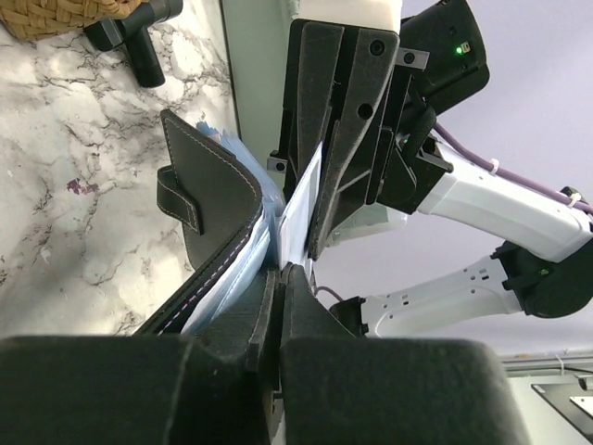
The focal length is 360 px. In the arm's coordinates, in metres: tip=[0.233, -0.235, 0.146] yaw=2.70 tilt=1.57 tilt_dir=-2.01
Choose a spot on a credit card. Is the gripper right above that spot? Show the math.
Credit card: at (298, 211)
Where the gripper would land: (20, 313)
Gap right in the picture ≈ -0.017 m (measured in the arm's xy plane; from this camera angle, the point appears right of the landing spot)
Gap up in the picture ≈ 0.016 m
Picture right, in the arm's axes = (cos(yaw), sin(yaw)) = (cos(2.70), sin(2.70)) = (-0.904, 0.427)
Picture up, in the arm's axes = (-sin(yaw), cos(yaw)) = (-0.427, -0.904)
Move = gap right * picture right + gap up * picture up = -0.017 * (-0.904, 0.427) + 0.016 * (-0.427, -0.904) = (0.009, -0.022) m
New position = tip + move = (0.233, -0.235) + (0.009, -0.022) = (0.242, -0.257) m
Length of the move = sqrt(0.009^2 + (-0.022)^2) = 0.024 m
Lined up (within 0.02 m)? 0.024 >= 0.02, so no
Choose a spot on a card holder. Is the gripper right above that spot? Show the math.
Card holder: at (208, 195)
Where the gripper would land: (20, 313)
Gap right in the picture ≈ -0.025 m (measured in the arm's xy plane; from this camera angle, the point appears right of the landing spot)
Gap up in the picture ≈ 0.028 m
Picture right, in the arm's axes = (cos(yaw), sin(yaw)) = (cos(2.70), sin(2.70)) = (-0.904, 0.427)
Picture up, in the arm's axes = (-sin(yaw), cos(yaw)) = (-0.427, -0.904)
Move = gap right * picture right + gap up * picture up = -0.025 * (-0.904, 0.427) + 0.028 * (-0.427, -0.904) = (0.011, -0.036) m
New position = tip + move = (0.233, -0.235) + (0.011, -0.036) = (0.244, -0.271) m
Length of the move = sqrt(0.011^2 + (-0.036)^2) = 0.038 m
Lined up (within 0.02 m)? 0.038 >= 0.02, so no
